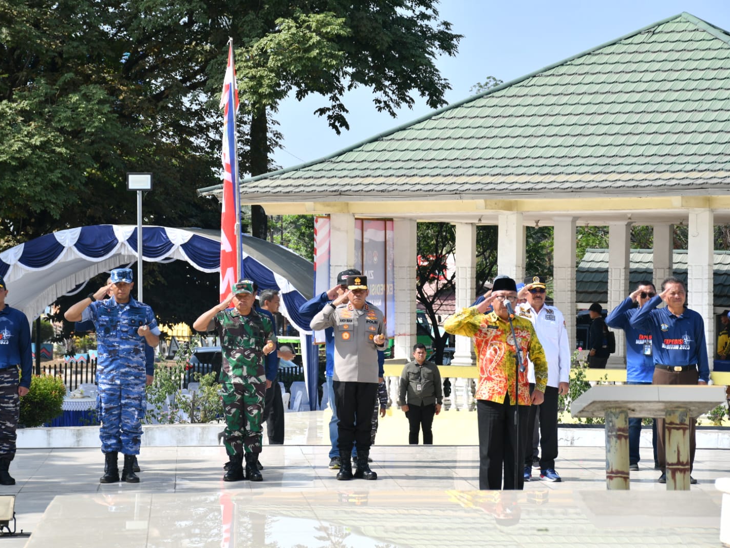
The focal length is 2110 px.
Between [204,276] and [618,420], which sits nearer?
[618,420]

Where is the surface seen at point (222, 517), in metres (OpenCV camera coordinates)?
(-0.91, 1.56, 13.51)

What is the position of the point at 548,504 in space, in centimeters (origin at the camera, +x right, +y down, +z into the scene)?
(124, 155, 1426)

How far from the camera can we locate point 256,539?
12.3 m

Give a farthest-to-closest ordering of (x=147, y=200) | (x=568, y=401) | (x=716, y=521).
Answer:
(x=147, y=200) > (x=568, y=401) > (x=716, y=521)

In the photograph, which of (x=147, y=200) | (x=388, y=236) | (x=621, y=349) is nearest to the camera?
(x=388, y=236)

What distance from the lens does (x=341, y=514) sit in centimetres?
1404

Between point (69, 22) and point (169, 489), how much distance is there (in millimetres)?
34962

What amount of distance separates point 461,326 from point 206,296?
148ft

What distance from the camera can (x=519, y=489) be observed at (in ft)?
53.3

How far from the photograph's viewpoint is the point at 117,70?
188 feet

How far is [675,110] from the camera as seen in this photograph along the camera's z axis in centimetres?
3142

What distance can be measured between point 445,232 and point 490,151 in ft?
100

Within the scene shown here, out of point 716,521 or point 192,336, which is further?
point 192,336

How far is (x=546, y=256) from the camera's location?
7797 cm

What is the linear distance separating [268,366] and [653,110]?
11515mm

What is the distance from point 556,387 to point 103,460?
5.17 metres

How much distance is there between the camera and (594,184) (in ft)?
93.0

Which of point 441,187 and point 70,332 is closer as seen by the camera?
point 441,187

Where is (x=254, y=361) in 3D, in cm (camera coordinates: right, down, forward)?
(-97, 77, 1862)

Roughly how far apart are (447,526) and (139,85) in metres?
42.9

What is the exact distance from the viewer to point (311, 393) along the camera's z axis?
125 feet

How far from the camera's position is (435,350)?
59659 mm
